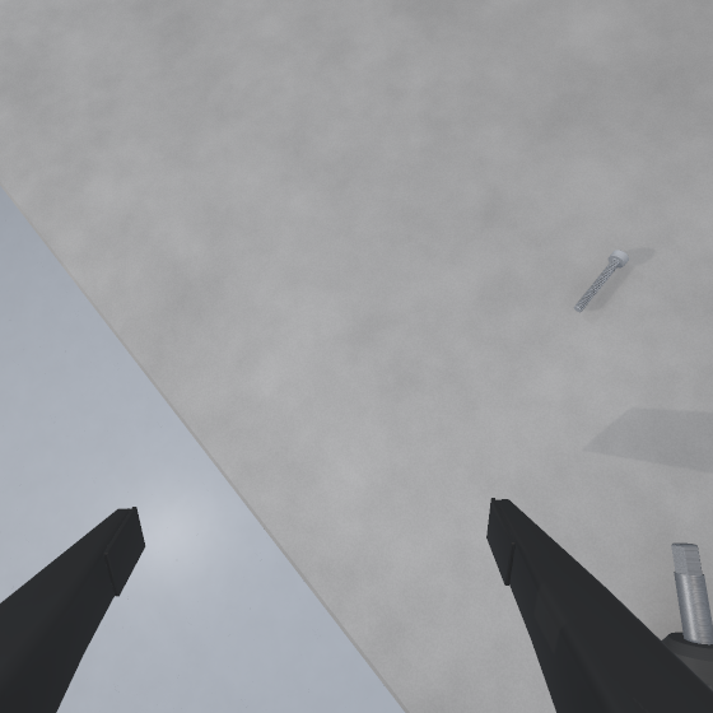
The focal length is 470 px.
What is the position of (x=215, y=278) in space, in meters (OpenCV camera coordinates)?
(-0.071, -0.040, 0.237)

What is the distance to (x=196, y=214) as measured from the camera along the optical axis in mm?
248

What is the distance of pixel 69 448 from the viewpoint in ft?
3.837

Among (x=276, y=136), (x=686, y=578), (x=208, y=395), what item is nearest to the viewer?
(x=686, y=578)

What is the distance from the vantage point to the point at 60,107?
277 mm

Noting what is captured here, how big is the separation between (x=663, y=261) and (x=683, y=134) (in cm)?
7.1

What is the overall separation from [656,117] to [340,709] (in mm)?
1132

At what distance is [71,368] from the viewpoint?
122.6 cm

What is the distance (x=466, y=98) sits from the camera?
0.249m

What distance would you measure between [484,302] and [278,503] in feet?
0.429

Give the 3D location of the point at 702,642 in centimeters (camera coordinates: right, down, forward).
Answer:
(11.9, 9.8, 16.1)

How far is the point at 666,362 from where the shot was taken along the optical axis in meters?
0.204

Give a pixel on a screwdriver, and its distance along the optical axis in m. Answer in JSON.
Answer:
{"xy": [693, 614], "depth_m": 0.164}

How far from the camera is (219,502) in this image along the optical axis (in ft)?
3.600

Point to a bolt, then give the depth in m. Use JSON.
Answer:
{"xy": [614, 264], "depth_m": 0.212}

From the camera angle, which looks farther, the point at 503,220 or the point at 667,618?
the point at 503,220

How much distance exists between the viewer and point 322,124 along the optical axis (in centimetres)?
25.5

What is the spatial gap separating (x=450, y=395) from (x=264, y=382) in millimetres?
86

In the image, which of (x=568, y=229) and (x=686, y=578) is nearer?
(x=686, y=578)
